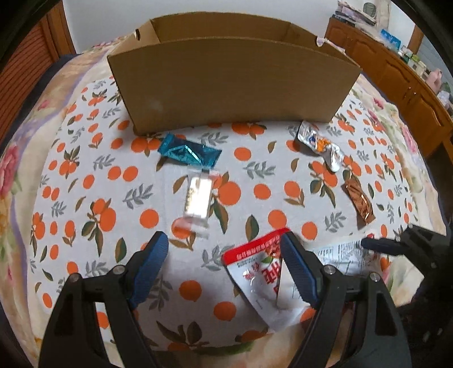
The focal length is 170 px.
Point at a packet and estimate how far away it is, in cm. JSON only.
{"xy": [309, 136], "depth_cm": 22.0}
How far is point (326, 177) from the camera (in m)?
0.202
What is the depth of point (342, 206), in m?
0.186
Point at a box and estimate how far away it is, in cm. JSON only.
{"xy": [187, 69], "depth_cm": 13.8}
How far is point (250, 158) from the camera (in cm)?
20.4
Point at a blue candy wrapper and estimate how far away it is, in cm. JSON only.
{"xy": [192, 153], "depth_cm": 18.4}
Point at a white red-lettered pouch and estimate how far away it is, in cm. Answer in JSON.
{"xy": [254, 265], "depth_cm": 14.5}
